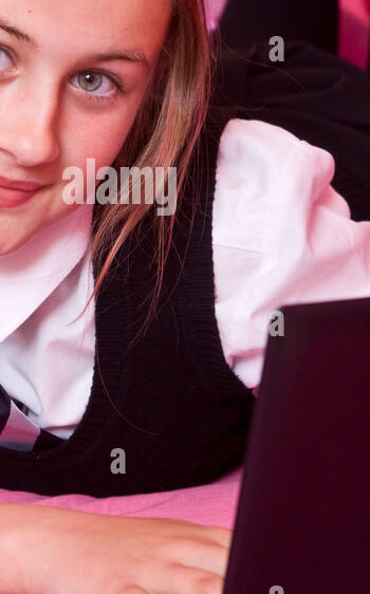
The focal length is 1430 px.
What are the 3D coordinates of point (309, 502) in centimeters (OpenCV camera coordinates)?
(6, 9, 67)

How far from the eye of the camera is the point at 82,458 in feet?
3.70

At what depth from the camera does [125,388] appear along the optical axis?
1.12 m

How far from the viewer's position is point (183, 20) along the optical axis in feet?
3.46

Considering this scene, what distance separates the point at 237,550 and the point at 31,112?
0.38 metres

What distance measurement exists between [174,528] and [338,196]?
43 cm

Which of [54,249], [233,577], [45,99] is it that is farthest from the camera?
[54,249]

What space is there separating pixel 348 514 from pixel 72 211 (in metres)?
0.48

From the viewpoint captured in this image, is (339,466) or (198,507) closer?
(339,466)

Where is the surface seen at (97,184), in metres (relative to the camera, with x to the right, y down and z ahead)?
(-0.07, -0.08, 1.07)

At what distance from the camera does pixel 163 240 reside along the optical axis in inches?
43.5

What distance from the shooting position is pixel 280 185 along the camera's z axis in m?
1.12

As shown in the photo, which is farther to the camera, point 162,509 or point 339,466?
point 162,509

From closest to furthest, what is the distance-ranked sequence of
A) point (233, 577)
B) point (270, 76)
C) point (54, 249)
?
point (233, 577)
point (54, 249)
point (270, 76)

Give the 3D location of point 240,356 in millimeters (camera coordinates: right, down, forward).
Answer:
(44, 47, 1136)

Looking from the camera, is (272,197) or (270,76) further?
(270,76)

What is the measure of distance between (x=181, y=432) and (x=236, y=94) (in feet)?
1.45

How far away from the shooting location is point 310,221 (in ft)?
3.66

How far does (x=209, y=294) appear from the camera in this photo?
110 centimetres

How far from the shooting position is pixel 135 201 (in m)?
1.09

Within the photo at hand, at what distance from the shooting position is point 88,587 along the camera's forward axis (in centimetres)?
85

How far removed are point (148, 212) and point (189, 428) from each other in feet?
0.59

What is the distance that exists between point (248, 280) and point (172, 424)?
135 mm
